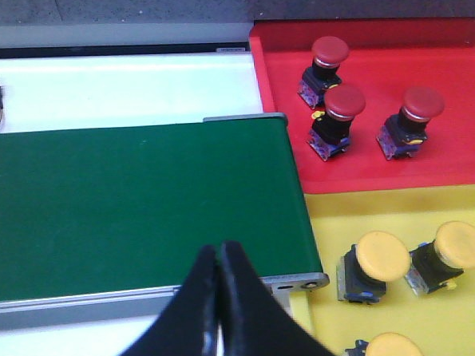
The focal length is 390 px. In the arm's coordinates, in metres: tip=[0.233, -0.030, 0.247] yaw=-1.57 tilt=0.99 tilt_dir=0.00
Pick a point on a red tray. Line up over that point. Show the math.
Red tray: pixel (380, 156)
Going straight down, the gripper lands: below the picture
Gap right in the picture ≈ 0.169 m
Gap up in the picture ≈ 0.216 m
Picture right, in the arm's axes = (cos(yaw), sin(yaw)) = (cos(-1.57), sin(-1.57)) = (0.001, -1.000)
Picture up, in the arm's axes = (-sin(yaw), cos(yaw)) = (1.000, 0.001)
Move = gap right * picture right + gap up * picture up = 0.169 * (0.001, -1.000) + 0.216 * (1.000, 0.001) = (0.216, -0.169) m
New position = tip + move = (0.233, -0.030) + (0.216, -0.169) = (0.449, -0.199) m
Distance to move = sqrt(0.216^2 + (-0.169)^2) = 0.274 m
Lined up already (within 0.02 m)? 0.274 >= 0.02, so no
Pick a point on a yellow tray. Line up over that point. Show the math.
Yellow tray: pixel (331, 224)
Going straight down, the gripper lands: below the picture
Gap right in the picture ≈ 0.104 m
Gap up in the picture ≈ 0.137 m
Picture right, in the arm's axes = (cos(yaw), sin(yaw)) = (cos(-1.57), sin(-1.57)) = (0.001, -1.000)
Picture up, in the arm's axes = (-sin(yaw), cos(yaw)) = (1.000, 0.001)
Move = gap right * picture right + gap up * picture up = 0.104 * (0.001, -1.000) + 0.137 * (1.000, 0.001) = (0.137, -0.104) m
New position = tip + move = (0.233, -0.030) + (0.137, -0.104) = (0.370, -0.134) m
Distance to move = sqrt(0.137^2 + (-0.104)^2) = 0.172 m
Lined up already (within 0.02 m)? 0.172 >= 0.02, so no
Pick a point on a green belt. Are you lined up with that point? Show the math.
Green belt: pixel (124, 203)
Going straight down, the gripper lands: below the picture
Gap right in the picture ≈ -0.078 m
Gap up in the picture ≈ 0.119 m
Picture right, in the arm's axes = (cos(yaw), sin(yaw)) = (cos(-1.57), sin(-1.57)) = (0.001, -1.000)
Picture up, in the arm's axes = (-sin(yaw), cos(yaw)) = (1.000, 0.001)
Move = gap right * picture right + gap up * picture up = -0.078 * (0.001, -1.000) + 0.119 * (1.000, 0.001) = (0.119, 0.078) m
New position = tip + move = (0.233, -0.030) + (0.119, 0.078) = (0.352, 0.048) m
Distance to move = sqrt(0.119^2 + 0.078^2) = 0.142 m
Lined up (within 0.02 m)? 0.142 >= 0.02, so no
